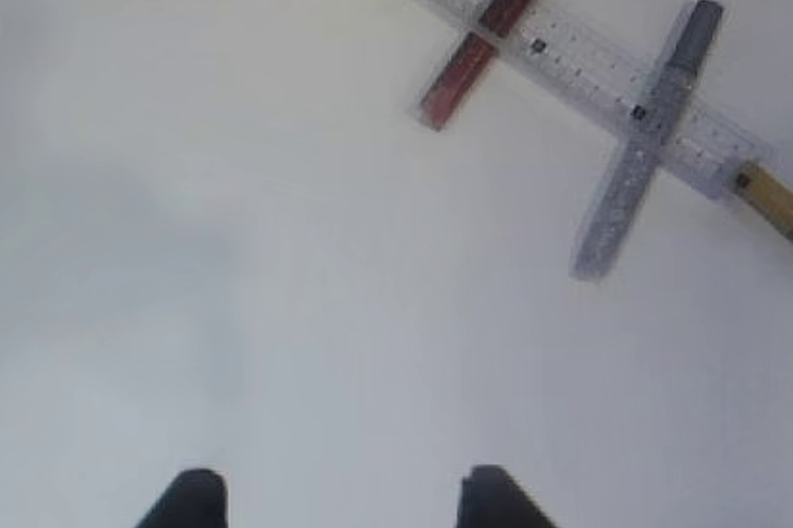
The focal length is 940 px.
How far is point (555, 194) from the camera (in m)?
0.403
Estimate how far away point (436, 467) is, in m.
0.390
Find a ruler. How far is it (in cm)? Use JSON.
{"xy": [580, 66], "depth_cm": 40.8}
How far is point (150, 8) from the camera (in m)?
0.420
